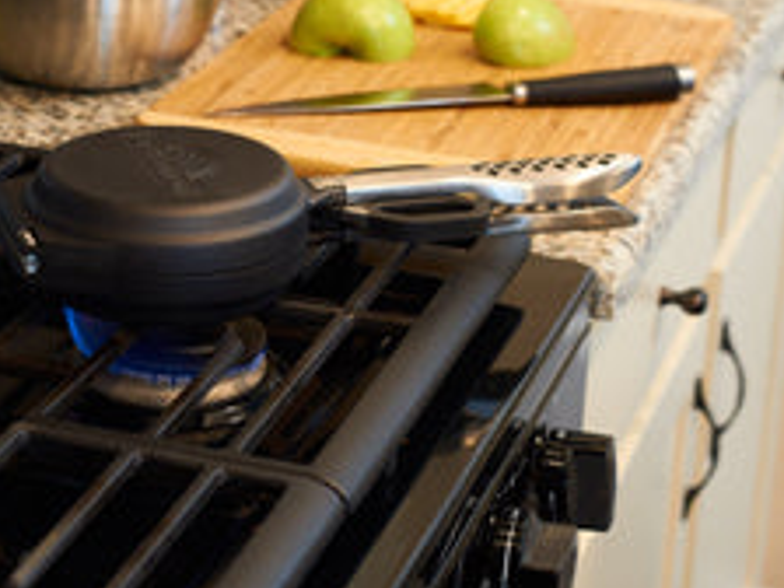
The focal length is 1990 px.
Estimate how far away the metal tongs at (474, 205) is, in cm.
116.0
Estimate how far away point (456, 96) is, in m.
1.480
